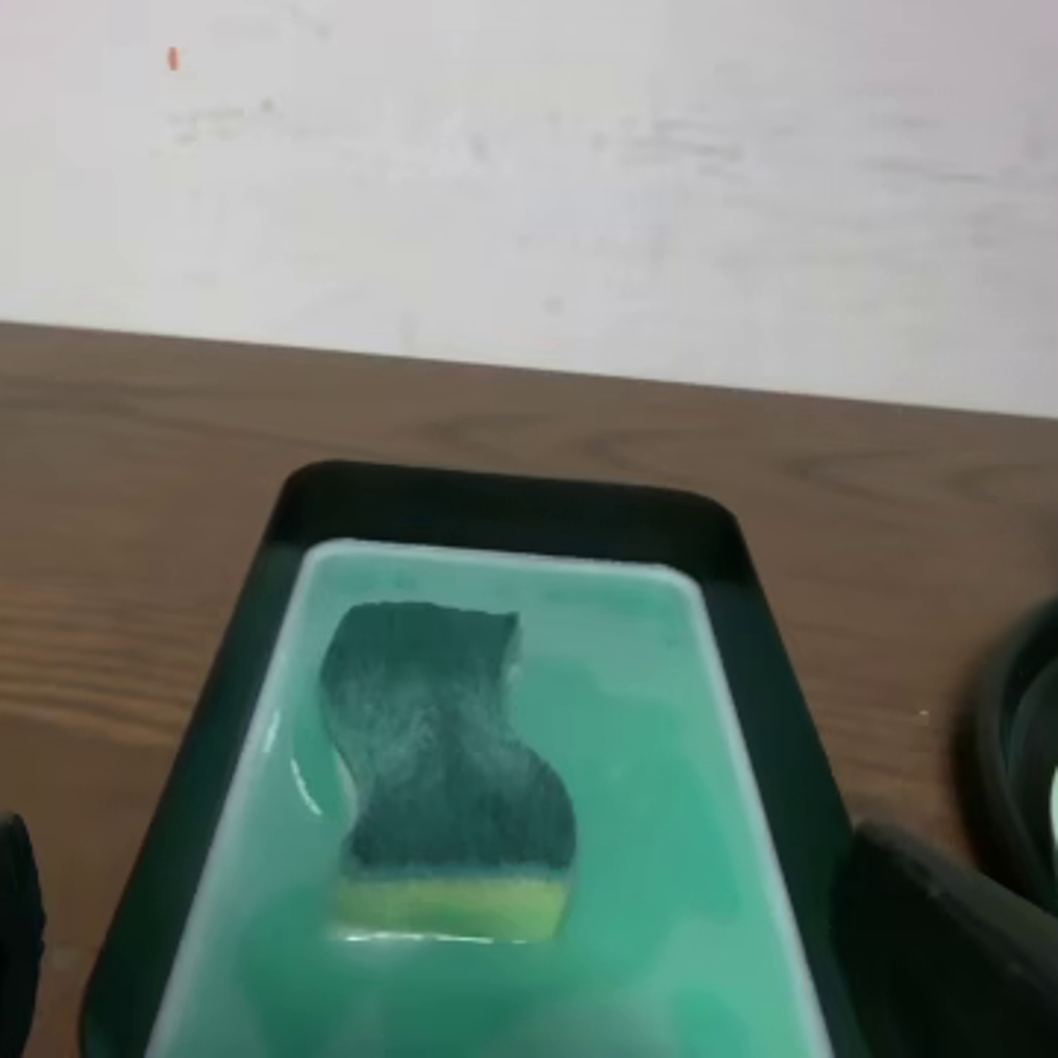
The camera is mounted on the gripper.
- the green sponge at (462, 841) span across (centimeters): 6.5
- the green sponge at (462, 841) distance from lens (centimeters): 29.0
